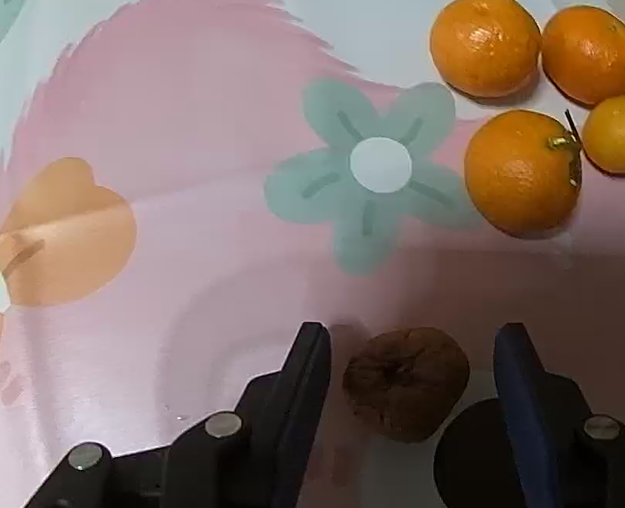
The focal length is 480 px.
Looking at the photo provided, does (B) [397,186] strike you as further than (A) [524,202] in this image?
Yes

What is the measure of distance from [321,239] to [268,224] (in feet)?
0.06

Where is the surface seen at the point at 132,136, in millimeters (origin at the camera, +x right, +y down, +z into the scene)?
(-64, -39, 154)

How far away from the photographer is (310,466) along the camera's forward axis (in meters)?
0.13

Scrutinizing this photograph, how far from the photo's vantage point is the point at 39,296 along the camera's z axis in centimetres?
13.5

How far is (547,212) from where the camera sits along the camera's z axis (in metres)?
0.13

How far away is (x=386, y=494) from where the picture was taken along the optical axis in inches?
4.92

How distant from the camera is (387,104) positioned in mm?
164

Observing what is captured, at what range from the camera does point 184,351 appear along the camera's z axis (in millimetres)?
134

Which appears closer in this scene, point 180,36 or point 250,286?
point 250,286

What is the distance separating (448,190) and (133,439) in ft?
0.42

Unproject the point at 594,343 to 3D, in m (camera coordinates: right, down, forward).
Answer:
(0.095, 0.033, 0.141)

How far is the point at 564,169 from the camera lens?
12.4 centimetres

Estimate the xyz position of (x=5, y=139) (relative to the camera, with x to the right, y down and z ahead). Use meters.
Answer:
(-0.119, -0.039, 0.150)

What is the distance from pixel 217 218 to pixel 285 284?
0.098 ft

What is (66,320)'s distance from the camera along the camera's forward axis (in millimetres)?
134

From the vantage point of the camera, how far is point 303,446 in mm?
90

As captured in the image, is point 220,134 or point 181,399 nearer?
point 181,399

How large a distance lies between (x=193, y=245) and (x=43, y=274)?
0.05 meters

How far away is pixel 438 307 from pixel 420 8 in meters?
0.13

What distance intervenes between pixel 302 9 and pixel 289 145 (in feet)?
0.22
